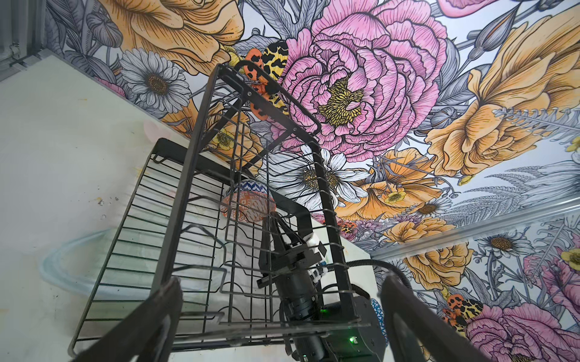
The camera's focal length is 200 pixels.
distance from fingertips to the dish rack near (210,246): 330 millimeters.
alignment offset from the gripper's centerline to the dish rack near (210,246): 139 millimeters to the left, 199 millimeters down.
